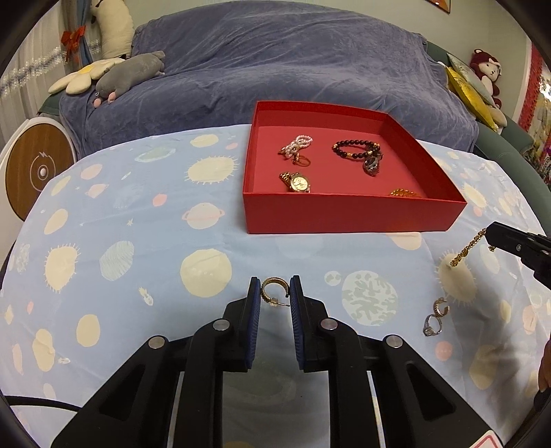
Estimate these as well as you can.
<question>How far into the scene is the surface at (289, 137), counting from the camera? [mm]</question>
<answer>Around 316 mm.</answer>
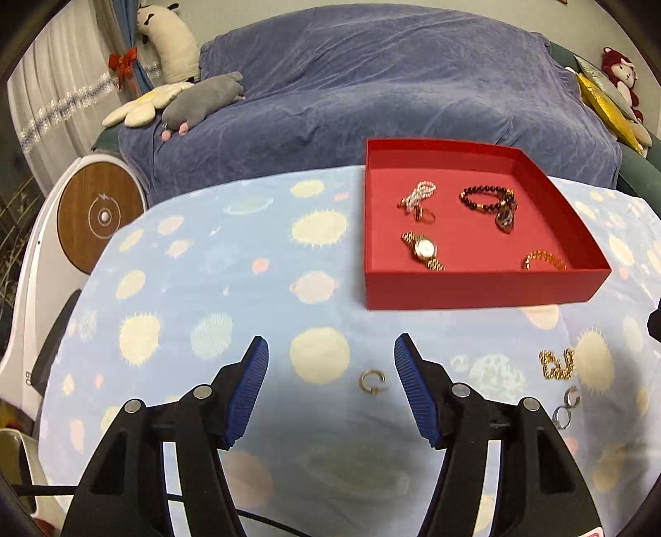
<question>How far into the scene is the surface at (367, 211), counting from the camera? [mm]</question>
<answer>Around 212 mm.</answer>
